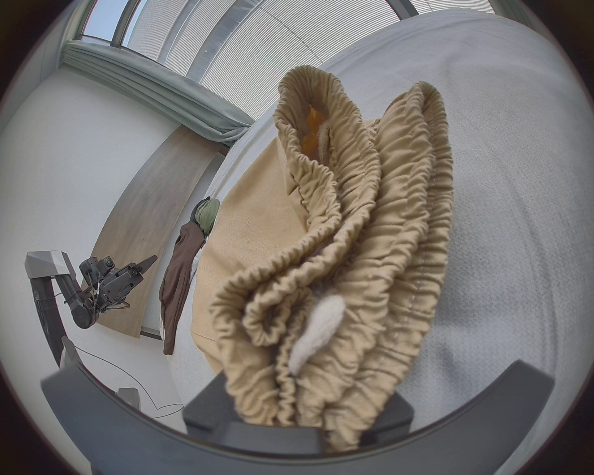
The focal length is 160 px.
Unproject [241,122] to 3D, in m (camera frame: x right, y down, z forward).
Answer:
(-0.422, -0.879, 1.027)

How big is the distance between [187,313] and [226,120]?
1.289m

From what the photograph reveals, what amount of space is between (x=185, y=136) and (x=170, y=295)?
119.7 cm

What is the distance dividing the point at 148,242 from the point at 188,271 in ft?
2.063

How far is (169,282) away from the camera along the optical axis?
1.373 ft

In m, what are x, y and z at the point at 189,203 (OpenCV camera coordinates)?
(-0.696, -0.225, 0.913)

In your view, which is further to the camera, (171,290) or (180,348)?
(171,290)

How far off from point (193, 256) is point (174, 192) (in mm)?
774

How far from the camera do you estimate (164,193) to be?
2.634 feet

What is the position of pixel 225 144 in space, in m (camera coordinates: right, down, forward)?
(-0.594, -0.784, 1.159)

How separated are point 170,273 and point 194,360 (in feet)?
1.124

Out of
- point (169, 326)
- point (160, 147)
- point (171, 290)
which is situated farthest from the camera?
point (160, 147)

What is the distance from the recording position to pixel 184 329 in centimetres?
28.3

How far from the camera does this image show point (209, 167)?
3.482 feet

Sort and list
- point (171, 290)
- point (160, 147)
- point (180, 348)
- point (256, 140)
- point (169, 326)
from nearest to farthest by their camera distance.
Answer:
point (180, 348) → point (169, 326) → point (171, 290) → point (256, 140) → point (160, 147)

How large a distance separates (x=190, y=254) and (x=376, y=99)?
1.628ft

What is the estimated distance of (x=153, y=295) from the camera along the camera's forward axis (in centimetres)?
64.9

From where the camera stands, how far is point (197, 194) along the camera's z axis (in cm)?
96.3

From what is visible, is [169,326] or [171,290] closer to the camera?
[169,326]

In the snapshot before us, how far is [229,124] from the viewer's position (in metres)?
1.014

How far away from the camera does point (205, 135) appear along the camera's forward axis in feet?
3.282

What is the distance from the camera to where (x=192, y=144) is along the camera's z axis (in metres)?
0.988
